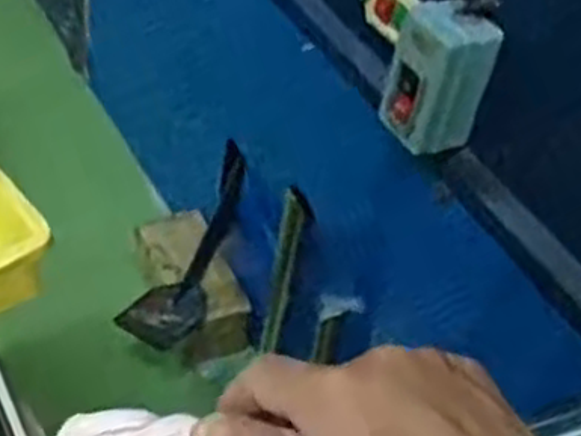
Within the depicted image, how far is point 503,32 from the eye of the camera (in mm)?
768

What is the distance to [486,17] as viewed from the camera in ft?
2.534

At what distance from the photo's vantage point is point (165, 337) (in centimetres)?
122.1

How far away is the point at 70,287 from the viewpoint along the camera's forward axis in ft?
5.637

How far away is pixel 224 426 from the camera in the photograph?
0.347 metres

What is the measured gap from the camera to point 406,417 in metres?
0.359

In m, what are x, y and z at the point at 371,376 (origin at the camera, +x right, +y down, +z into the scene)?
(0.029, 0.059, 0.371)

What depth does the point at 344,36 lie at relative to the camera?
37.29 inches

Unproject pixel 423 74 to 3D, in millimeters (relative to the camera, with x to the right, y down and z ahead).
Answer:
(94, -102, 765)

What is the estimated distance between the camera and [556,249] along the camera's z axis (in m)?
0.757

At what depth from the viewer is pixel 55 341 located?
1.698 m

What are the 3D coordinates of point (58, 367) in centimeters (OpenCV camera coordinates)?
(-41.1, 26.3, 171.0)
